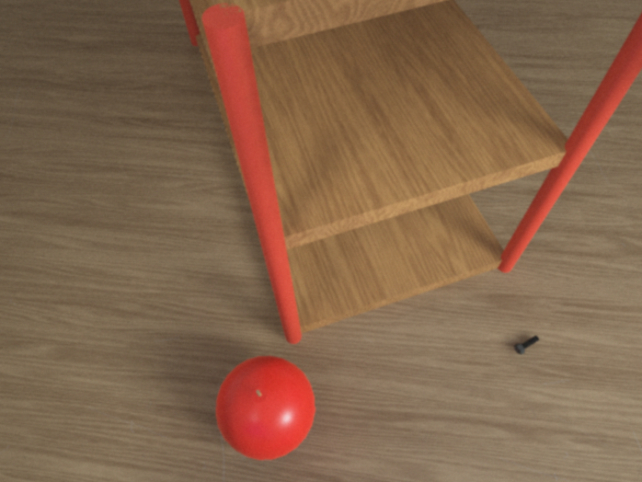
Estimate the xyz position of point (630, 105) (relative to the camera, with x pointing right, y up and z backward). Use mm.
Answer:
(402, 176, -638)

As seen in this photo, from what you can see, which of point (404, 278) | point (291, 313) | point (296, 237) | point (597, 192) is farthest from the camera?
point (597, 192)

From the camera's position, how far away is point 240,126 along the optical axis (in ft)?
0.748

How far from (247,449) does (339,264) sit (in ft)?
0.666

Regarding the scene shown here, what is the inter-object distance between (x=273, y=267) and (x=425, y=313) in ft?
0.695

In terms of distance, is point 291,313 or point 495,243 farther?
point 495,243

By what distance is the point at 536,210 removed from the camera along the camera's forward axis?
0.425 m

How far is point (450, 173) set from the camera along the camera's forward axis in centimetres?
35.7

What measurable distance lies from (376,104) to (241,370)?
24.3 cm

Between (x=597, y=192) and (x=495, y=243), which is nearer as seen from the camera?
(x=495, y=243)

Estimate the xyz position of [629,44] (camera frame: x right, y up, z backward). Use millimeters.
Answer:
(179, 114, -285)

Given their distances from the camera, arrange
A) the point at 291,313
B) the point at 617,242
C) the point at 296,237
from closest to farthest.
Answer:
the point at 296,237 < the point at 291,313 < the point at 617,242

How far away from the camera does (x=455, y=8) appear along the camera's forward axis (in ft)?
1.499

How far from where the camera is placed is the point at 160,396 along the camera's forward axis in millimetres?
462

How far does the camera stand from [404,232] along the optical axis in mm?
528

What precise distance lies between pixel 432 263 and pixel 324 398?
0.174 m

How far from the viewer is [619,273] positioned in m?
0.514

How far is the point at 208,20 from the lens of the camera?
0.614 ft

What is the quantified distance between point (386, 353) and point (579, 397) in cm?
17.9

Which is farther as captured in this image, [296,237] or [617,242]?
[617,242]

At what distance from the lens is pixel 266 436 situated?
37.7 centimetres

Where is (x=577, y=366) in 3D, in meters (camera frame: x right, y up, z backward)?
(0.243, -0.119, -0.465)

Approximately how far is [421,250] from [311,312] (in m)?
0.134
